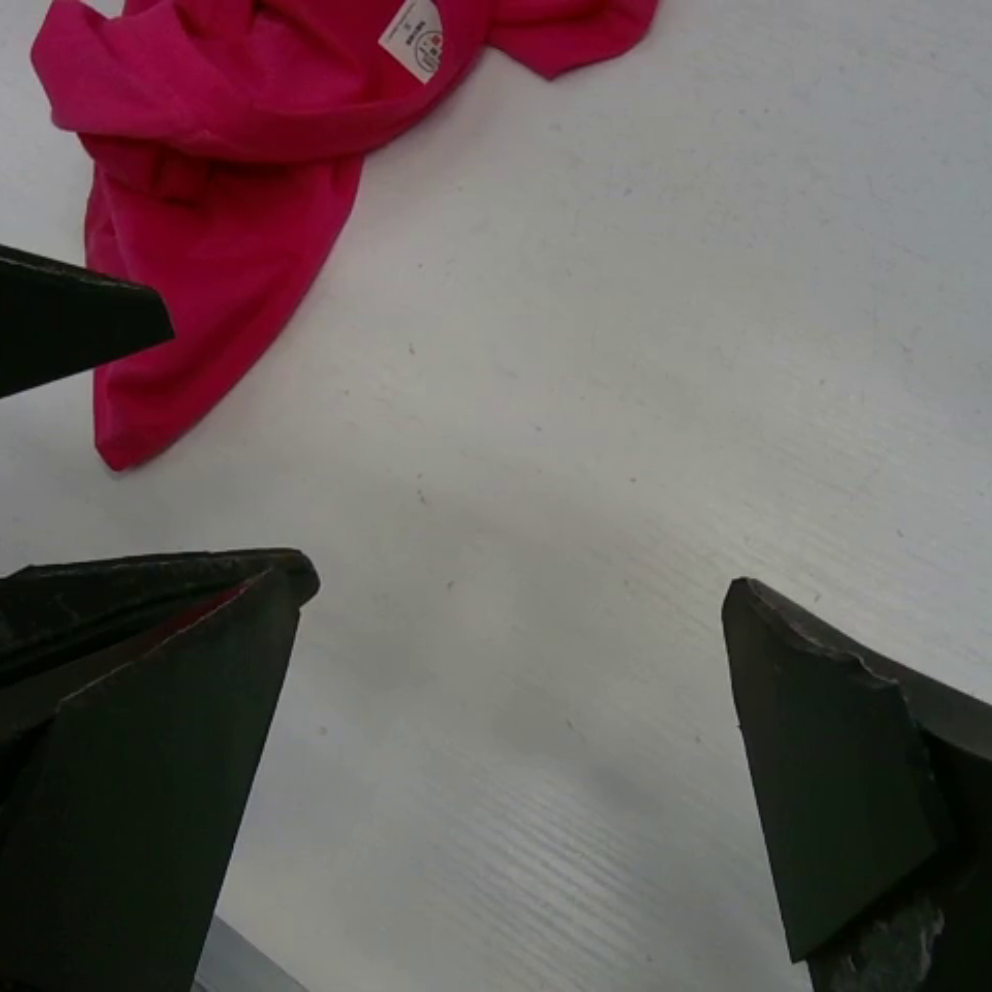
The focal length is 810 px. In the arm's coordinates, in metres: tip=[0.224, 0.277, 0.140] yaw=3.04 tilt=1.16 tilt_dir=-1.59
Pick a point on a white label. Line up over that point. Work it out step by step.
White label: at (414, 40)
Where the gripper would land: (593, 657)
Gap right in the picture: about -0.069 m
Gap up in the picture: about 0.245 m
Picture right, in the arm's axes = (cos(yaw), sin(yaw)) = (cos(3.04), sin(3.04)) = (-0.995, 0.101)
Picture up, in the arm's axes = (-sin(yaw), cos(yaw)) = (-0.101, -0.995)
Move = gap right * picture right + gap up * picture up = -0.069 * (-0.995, 0.101) + 0.245 * (-0.101, -0.995) = (0.044, -0.251) m
New position = tip + move = (0.224, 0.277) + (0.044, -0.251) = (0.268, 0.026) m
Distance to move = sqrt(0.044^2 + (-0.251)^2) = 0.255 m
Lined up already (within 0.02 m)? 0.255 >= 0.02, so no
